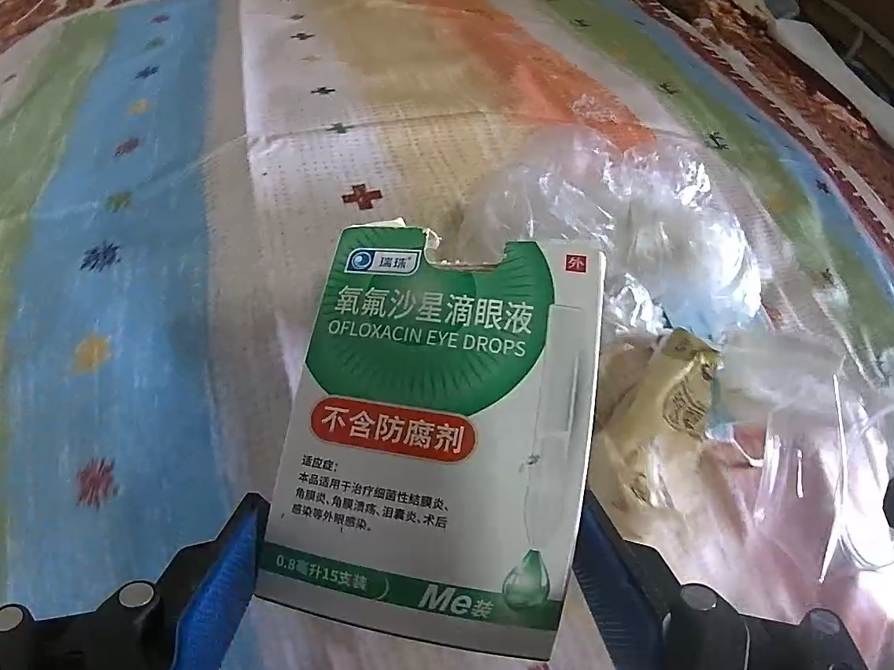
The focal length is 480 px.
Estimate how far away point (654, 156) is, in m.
0.179
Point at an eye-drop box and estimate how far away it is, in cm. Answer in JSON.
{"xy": [434, 427], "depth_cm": 10.2}
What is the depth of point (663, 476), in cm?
15.8
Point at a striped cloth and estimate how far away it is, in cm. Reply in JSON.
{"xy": [112, 238], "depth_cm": 21.2}
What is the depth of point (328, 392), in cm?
10.9
